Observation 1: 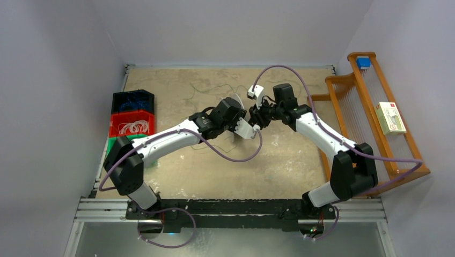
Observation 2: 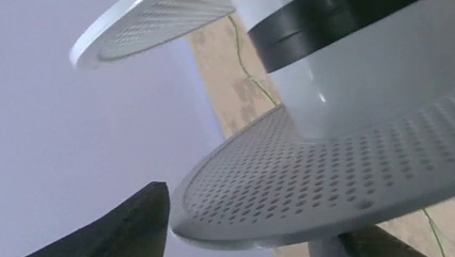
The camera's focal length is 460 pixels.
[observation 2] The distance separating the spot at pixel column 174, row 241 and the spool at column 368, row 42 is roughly 59cm.
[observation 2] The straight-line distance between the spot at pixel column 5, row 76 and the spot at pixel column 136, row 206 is 45cm.
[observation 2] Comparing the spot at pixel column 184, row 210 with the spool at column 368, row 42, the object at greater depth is the spot at pixel column 184, row 210.
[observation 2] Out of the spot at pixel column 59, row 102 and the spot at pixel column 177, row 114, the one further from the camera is the spot at pixel column 177, row 114.
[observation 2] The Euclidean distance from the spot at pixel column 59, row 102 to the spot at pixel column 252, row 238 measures 48cm.
